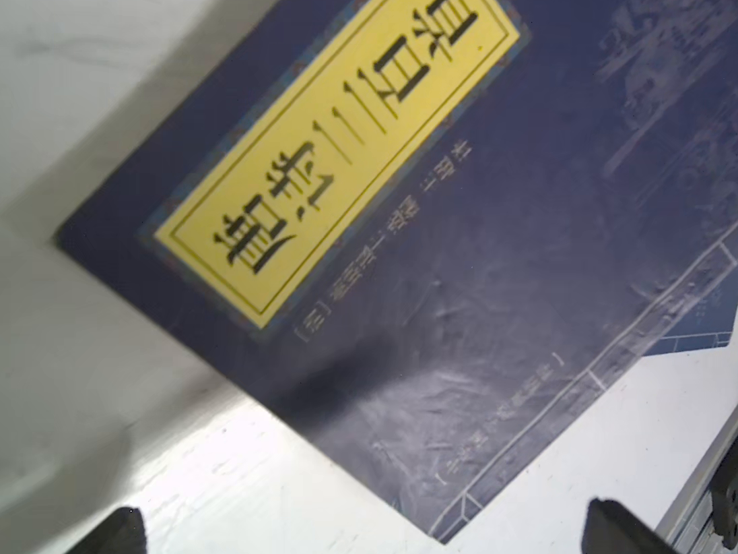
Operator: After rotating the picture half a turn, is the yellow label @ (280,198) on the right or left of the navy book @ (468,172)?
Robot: Right
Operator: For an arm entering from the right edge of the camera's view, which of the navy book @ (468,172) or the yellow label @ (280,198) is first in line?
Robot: The navy book
